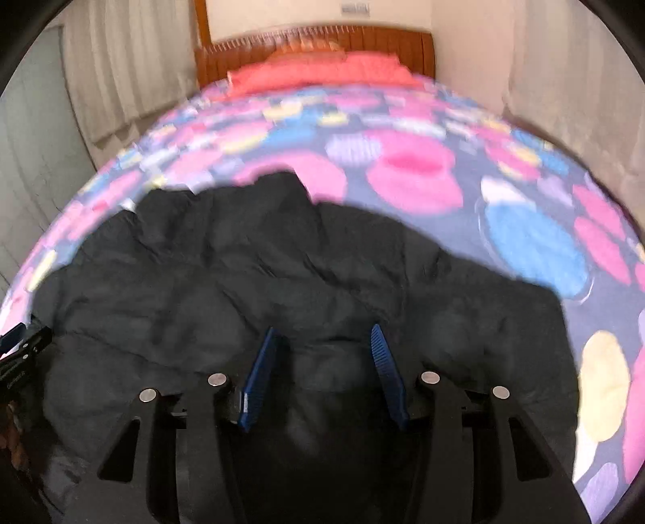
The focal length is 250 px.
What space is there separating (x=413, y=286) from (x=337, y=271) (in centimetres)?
4.9

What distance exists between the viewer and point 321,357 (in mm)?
124

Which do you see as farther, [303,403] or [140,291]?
[140,291]

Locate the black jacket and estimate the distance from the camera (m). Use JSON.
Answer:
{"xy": [258, 274], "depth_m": 0.161}

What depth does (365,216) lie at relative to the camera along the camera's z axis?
19.2 centimetres

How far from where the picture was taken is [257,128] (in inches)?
17.77

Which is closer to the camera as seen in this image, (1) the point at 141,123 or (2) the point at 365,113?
(2) the point at 365,113

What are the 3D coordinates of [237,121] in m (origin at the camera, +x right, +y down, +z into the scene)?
(-0.226, -0.378, 0.524)

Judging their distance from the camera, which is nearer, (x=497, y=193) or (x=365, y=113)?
(x=497, y=193)

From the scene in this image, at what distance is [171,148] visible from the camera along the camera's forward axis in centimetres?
47.0

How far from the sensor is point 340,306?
0.456 ft

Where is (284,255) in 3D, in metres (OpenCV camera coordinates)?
(-0.029, -0.010, 0.171)

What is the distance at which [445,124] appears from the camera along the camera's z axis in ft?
1.43

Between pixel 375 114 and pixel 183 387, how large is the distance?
574mm

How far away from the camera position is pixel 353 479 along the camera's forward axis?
7.9 centimetres

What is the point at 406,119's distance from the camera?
1.435ft

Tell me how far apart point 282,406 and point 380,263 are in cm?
10.7

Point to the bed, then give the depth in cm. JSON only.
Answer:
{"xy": [523, 241], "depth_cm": 19.3}
